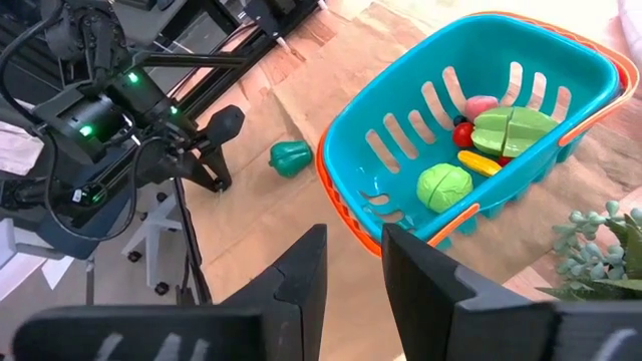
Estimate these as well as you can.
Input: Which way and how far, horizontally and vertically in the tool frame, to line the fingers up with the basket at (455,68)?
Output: right by 4.9 in, then up by 1.8 in
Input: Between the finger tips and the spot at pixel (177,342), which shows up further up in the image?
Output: the finger tips
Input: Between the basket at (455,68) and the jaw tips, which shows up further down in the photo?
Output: the jaw tips
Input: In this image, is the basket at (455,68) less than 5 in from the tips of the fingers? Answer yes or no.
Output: no
